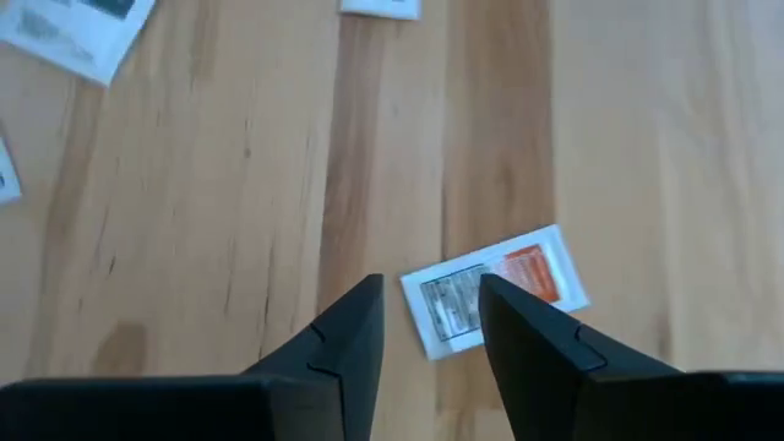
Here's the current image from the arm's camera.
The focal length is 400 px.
To be level with the white packet at (x=529, y=259), the gripper must still advance 2 in.
Measured against the claw, the white packet at (x=529, y=259) lies right.
